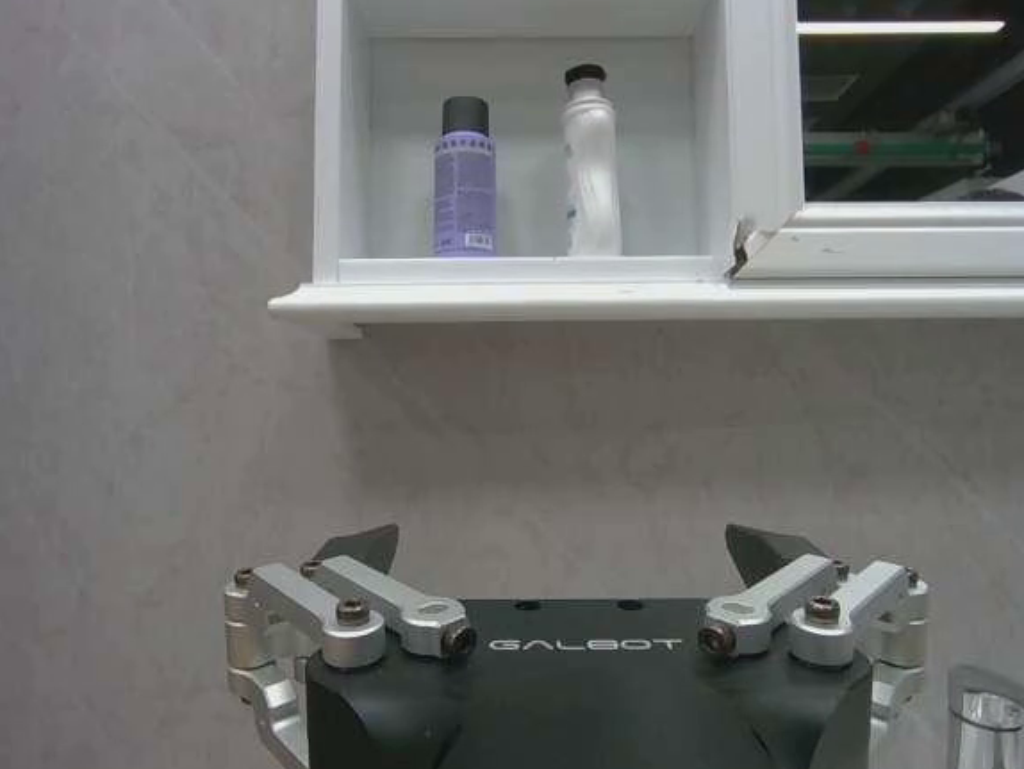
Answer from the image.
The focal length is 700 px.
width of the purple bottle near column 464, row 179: 4.3 cm.
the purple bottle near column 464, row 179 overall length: 11.6 cm.
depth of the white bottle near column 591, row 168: 49.8 cm.
